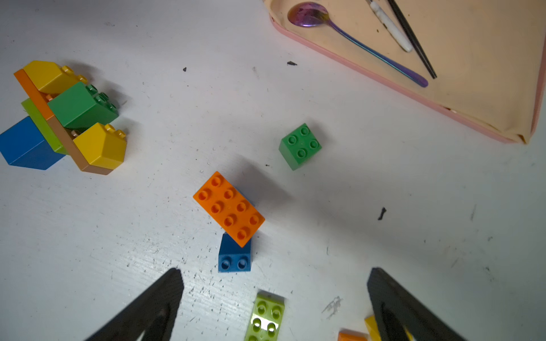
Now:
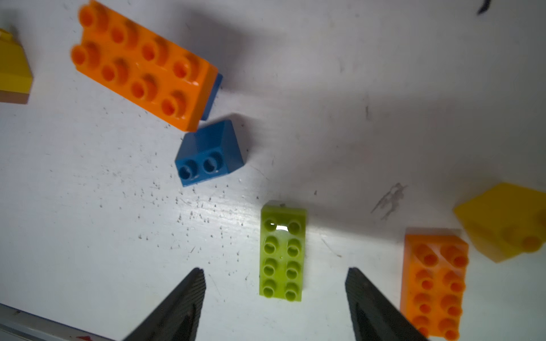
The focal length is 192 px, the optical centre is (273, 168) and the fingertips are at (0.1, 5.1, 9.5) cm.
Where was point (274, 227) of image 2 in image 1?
[262, 311]
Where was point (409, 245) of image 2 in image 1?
[340, 340]
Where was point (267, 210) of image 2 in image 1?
[259, 297]
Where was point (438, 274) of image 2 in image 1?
out of view
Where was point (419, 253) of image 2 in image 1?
out of view
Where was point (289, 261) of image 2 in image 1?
[266, 339]
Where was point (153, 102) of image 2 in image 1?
[233, 229]
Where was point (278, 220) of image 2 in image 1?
[266, 306]
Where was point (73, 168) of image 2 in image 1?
[119, 229]
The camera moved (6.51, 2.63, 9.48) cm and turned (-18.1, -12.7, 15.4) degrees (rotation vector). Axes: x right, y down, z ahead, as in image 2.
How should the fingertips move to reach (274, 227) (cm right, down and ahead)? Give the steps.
Match in image 1: (262, 311)
Lens distortion: small
Without the rotation = (262, 311) rotated by (18.1, 12.7, -15.4) degrees = (329, 228)
Shift in x = 329 - 274 = 55 px
Pixels from centre = 329 - 273 = 56 px
Depth = (focal length · move right - pixels from centre · move ahead) / shift = (192 · 6.51 - 56 · 9.48) / 55 = (1249.92 - 530.88) / 55 = 719.04 / 55 = 13.1 cm
Right of the camera ≈ 0.1 cm
Down from the camera ≈ 3.8 cm
Offset = (right, down, depth) - fingertips = (0.1, 3.8, 13.1) - (0.1, 5.1, 9.5) = (0.0, -1.3, 3.6) cm
Between the fingers? no
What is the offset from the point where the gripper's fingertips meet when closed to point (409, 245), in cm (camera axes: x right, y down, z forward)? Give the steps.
Match in image 1: (340, 340)
Lens distortion: small
Without the rotation = (340, 340) rotated by (18.1, 12.7, -15.4) degrees = (408, 240)
Shift in y = 240 - 245 = -5 px, too small to triangulate
Estimated depth ≈ 12.4 cm
Right of the camera ≈ 8.9 cm
Down from the camera ≈ 4.6 cm
Offset = (right, down, depth) - fingertips = (8.9, 4.6, 12.4) - (0.1, 5.1, 9.5) = (8.8, -0.5, 2.9) cm
Between the fingers? no
